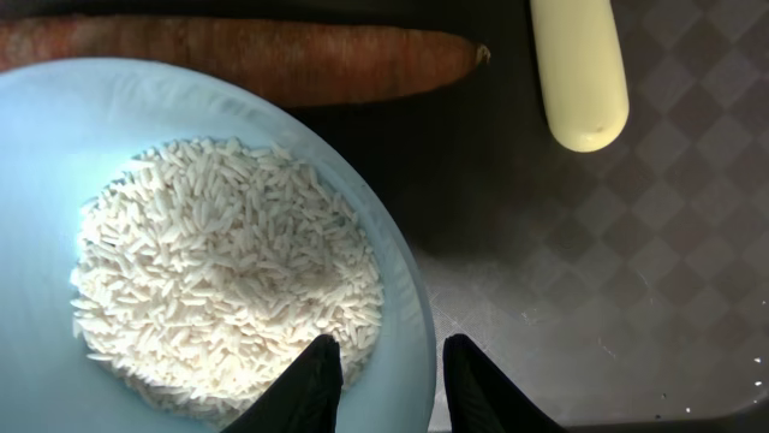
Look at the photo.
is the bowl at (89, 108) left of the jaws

yes

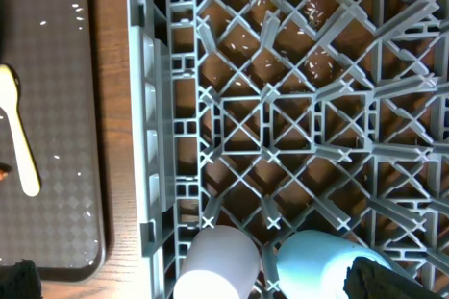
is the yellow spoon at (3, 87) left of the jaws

yes

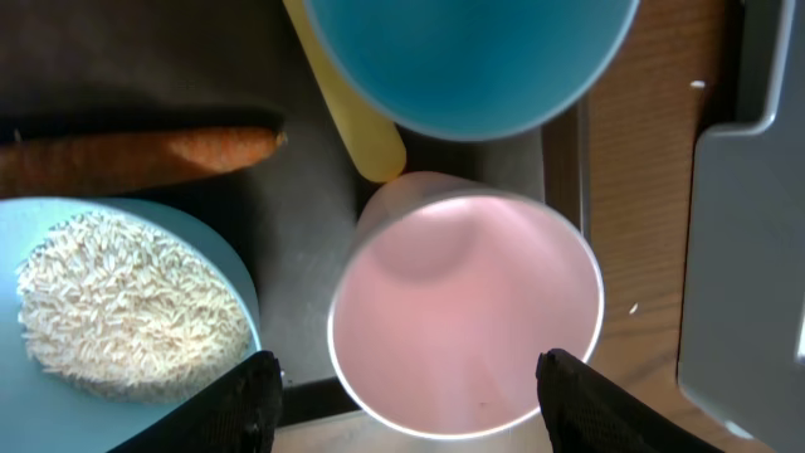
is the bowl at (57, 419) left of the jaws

yes

